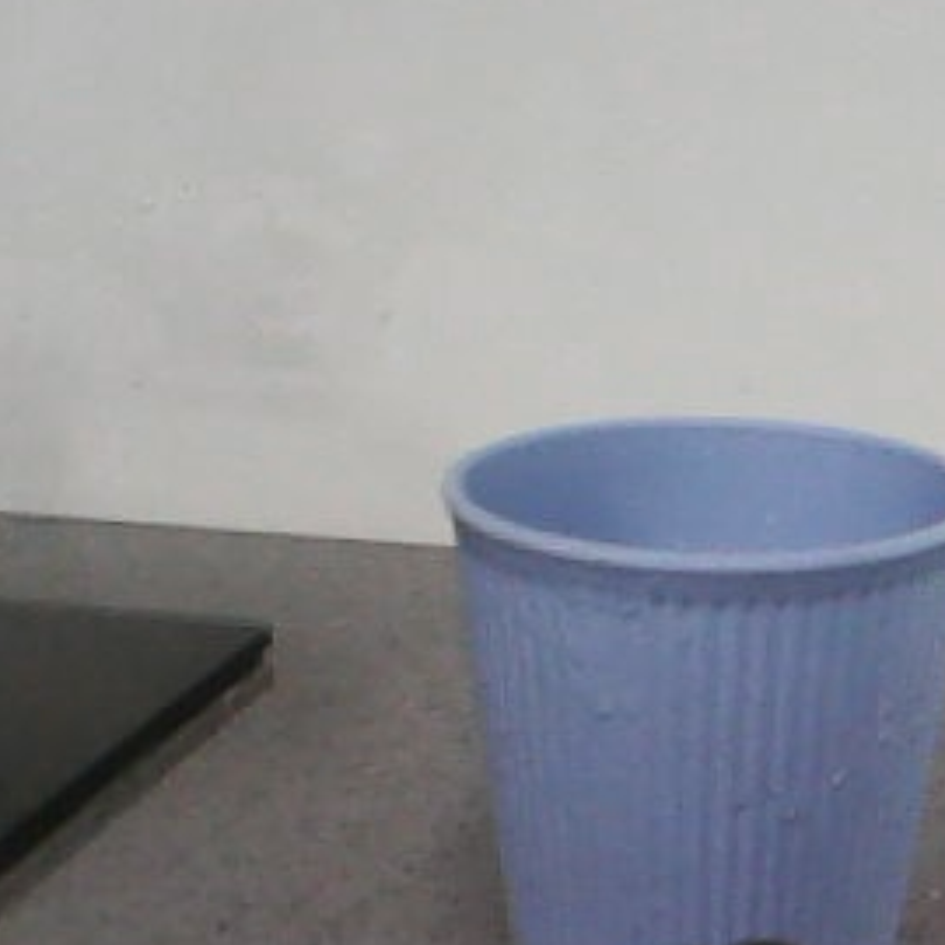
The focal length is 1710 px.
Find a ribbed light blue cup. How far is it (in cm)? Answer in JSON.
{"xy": [715, 600], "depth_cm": 22.7}
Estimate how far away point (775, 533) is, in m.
0.30
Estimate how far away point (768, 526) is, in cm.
30.6
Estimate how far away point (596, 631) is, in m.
0.23
